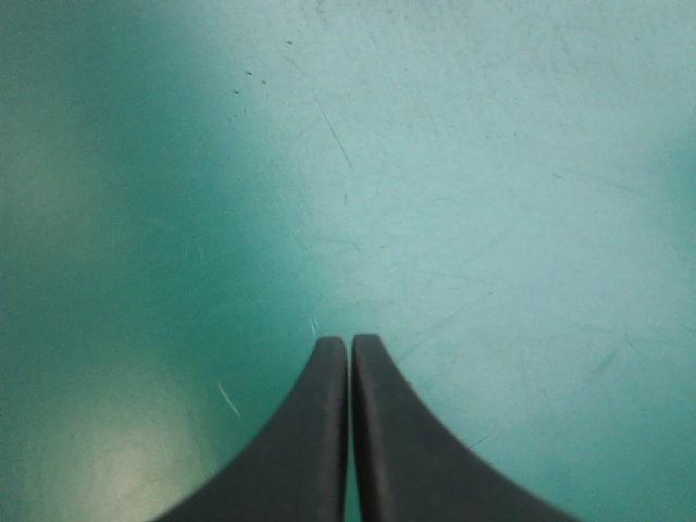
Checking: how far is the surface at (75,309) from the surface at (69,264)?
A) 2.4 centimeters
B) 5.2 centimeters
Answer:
A
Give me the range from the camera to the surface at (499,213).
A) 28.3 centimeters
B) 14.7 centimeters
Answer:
A
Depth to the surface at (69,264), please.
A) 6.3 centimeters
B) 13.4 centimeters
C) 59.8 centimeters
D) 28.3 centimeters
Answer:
D
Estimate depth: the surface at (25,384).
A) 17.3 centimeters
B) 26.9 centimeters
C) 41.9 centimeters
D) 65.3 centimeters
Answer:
B
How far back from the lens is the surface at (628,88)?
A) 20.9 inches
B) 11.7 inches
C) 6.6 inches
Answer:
B
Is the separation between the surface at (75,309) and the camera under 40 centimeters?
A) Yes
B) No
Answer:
A
